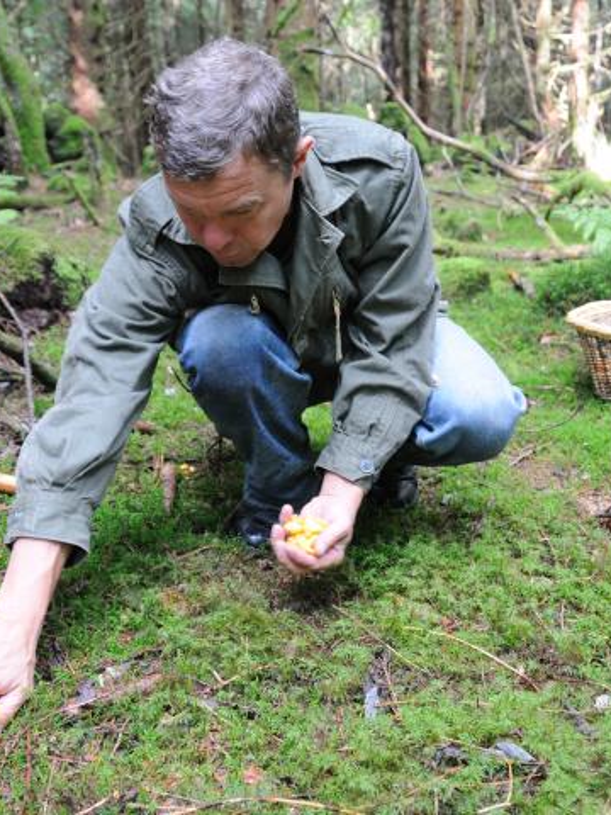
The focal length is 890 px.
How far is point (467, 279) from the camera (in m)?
5.613
